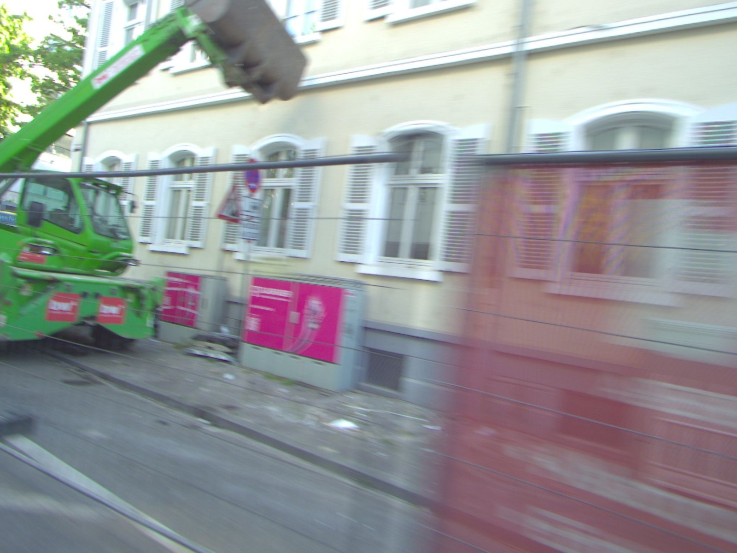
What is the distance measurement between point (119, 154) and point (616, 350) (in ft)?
41.0

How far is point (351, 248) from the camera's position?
7.35 meters

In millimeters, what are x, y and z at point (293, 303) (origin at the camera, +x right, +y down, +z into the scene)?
(-1173, 416, 7070)

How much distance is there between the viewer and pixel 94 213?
7.85 meters

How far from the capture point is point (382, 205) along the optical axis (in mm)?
7317

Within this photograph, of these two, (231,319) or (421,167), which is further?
(231,319)

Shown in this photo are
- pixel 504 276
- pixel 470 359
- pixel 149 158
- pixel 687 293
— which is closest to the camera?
pixel 687 293

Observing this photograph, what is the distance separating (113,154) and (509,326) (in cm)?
1251

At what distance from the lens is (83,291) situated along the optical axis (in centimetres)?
651

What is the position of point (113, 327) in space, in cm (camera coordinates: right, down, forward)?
(-389, 76, 690)

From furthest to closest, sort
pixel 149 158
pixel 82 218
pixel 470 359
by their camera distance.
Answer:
pixel 149 158 → pixel 82 218 → pixel 470 359

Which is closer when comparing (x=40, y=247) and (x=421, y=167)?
(x=421, y=167)

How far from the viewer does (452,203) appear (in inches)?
253

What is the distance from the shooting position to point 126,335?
7.10 metres

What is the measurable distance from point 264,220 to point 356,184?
2.34 metres

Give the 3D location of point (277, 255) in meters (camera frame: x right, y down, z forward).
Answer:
(-1.70, -0.37, 8.49)

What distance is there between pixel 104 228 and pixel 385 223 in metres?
4.99

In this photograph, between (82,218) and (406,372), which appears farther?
(82,218)

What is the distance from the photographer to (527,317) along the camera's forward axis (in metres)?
1.52

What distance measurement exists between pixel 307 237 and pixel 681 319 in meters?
6.92

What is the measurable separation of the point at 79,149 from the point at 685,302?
47.8ft

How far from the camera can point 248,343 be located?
7.51 meters

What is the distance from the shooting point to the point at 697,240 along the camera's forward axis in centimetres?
112
